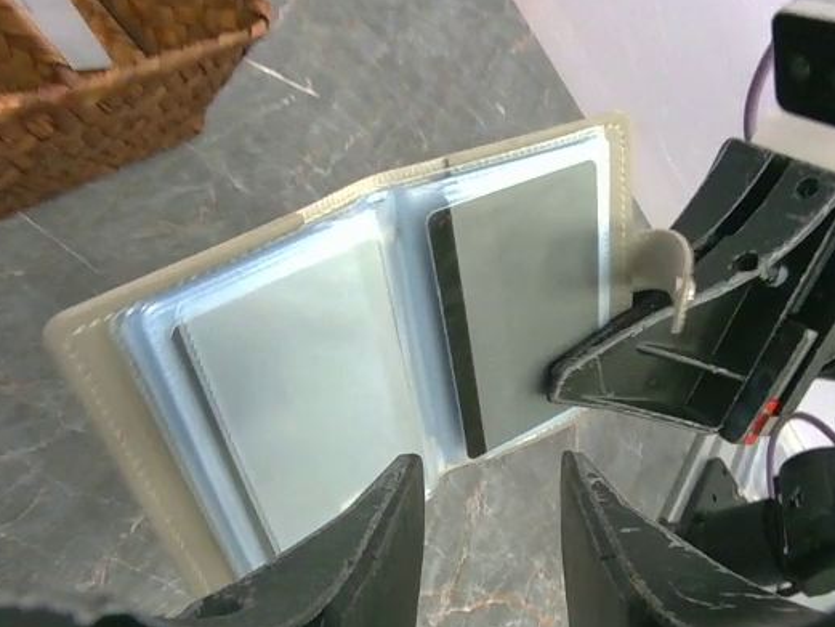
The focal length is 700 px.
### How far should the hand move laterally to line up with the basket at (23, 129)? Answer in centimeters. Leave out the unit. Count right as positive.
-15

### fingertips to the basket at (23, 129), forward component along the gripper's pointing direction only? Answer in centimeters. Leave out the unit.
12

